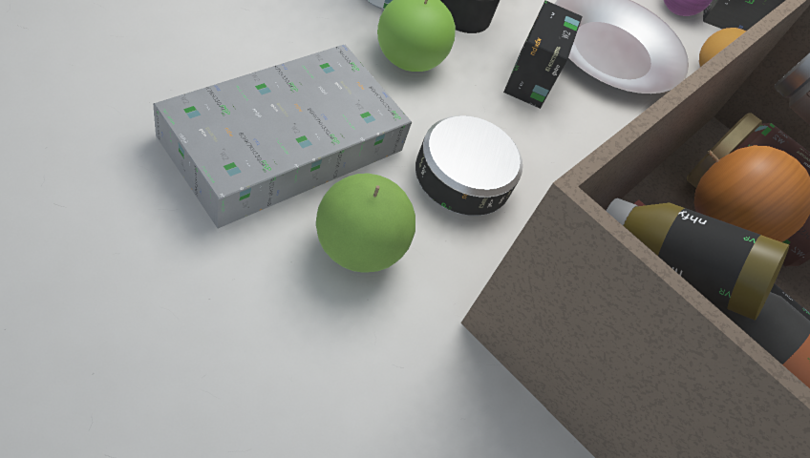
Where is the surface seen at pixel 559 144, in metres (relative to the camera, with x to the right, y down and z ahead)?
(0.143, -0.078, 0.644)

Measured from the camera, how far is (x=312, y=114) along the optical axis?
0.54 metres

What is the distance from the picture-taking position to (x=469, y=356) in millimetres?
498

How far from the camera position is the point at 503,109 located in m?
0.65

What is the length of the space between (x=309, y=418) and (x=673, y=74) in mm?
518

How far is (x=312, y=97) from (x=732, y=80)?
0.35 metres

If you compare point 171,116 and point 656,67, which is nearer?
point 171,116

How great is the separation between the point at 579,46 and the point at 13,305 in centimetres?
57.0

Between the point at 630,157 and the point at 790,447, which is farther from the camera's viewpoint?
the point at 630,157

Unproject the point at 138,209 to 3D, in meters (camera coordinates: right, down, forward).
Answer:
(-0.192, -0.014, 0.503)

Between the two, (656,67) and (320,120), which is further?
(656,67)

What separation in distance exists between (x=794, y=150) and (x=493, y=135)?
0.25m

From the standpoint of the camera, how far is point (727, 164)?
49.3 cm

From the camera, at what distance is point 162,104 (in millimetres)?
514

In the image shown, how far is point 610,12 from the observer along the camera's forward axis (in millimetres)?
766

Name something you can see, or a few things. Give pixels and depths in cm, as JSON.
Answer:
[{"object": "bottle", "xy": [708, 253], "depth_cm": 38.6}, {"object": "plate", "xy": [627, 46], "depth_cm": 74.8}]

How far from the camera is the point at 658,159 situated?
0.61 metres

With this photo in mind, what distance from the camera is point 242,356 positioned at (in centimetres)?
45.9
